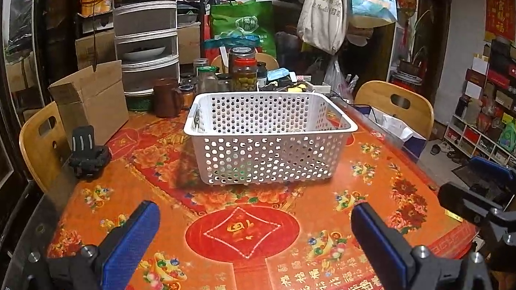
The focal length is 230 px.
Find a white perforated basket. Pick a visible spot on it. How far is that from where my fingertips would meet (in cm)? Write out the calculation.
Where the fingertips would meet: at (254, 194), depth: about 13.1 cm
White perforated basket: at (248, 137), depth: about 35.5 cm
Forward = object depth - fingertip depth = 35.5 - 13.1 = 22.4 cm
Right of the fingertips: about -1.1 cm
Down from the fingertips: about -3.2 cm
Distance = sqrt(forward^2 + right^2 + down^2) = sqrt(22.4^2 + (-1.1)^2 + (-3.2)^2) = 22.7 cm
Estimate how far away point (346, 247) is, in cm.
30.5
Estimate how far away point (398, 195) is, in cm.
40.0
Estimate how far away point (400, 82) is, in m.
1.925
